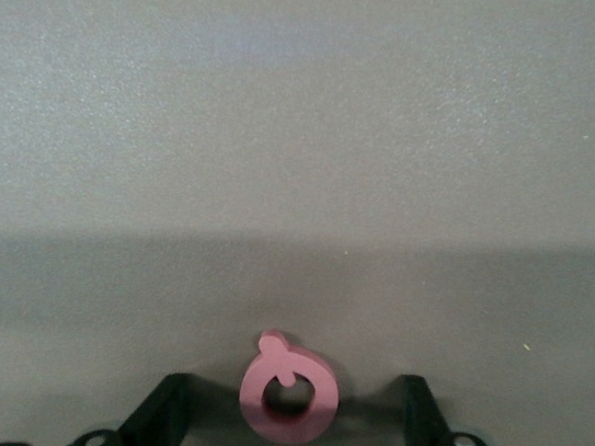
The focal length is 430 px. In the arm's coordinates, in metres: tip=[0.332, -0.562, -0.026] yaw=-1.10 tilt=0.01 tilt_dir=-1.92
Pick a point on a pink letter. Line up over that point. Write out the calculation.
Pink letter: pixel (290, 393)
Where the gripper would land: (296, 401)
Gap right in the picture ≈ -0.001 m
Gap up in the picture ≈ 0.012 m
Picture right, in the arm's axes = (cos(yaw), sin(yaw)) = (cos(-1.10), sin(-1.10)) = (0.454, -0.891)
Picture up, in the arm's axes = (-sin(yaw), cos(yaw)) = (0.891, 0.454)
Move = gap right × picture right + gap up × picture up = -0.001 × (0.454, -0.891) + 0.012 × (0.891, 0.454) = (0.010, 0.006) m
New position = tip + move = (0.332, -0.562) + (0.010, 0.006) = (0.342, -0.556) m
Distance to move = √(0.010² + 0.006²) = 0.012 m
Lined up before moving (within 0.02 m)? 0.012 < 0.02, so yes
